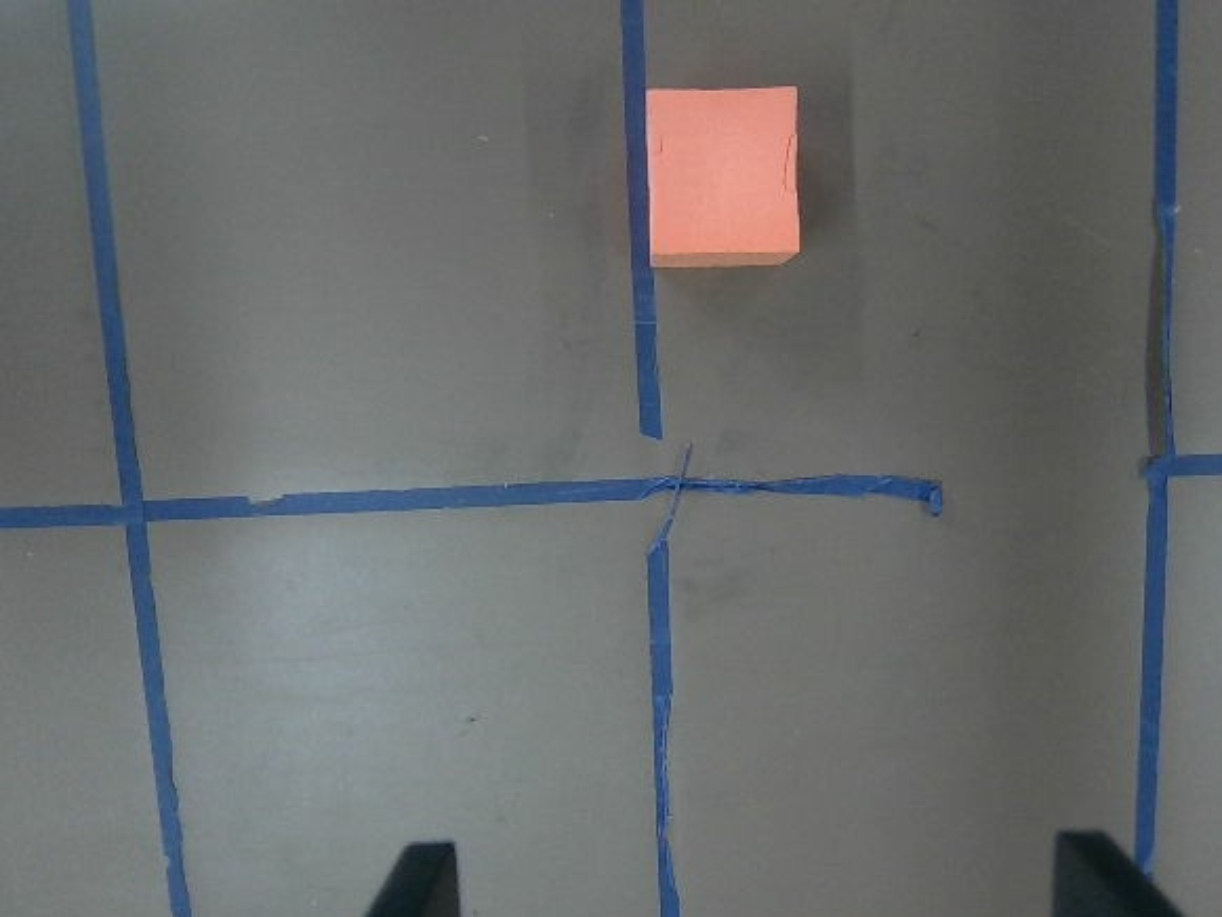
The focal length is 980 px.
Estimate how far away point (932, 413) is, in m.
0.459
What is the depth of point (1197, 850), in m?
0.492
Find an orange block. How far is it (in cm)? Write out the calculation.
Location: (722, 146)
Endpoints: (721, 92), (724, 264)
Span in pixels = sqrt((724 - 721)^2 + (264 - 92)^2) = 172 px
Physical span ≈ 6.7 cm
Distance = focal length * physical span / span in pixels = 980 * 6.7 / 172 = 38.2 cm
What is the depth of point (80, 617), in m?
0.470
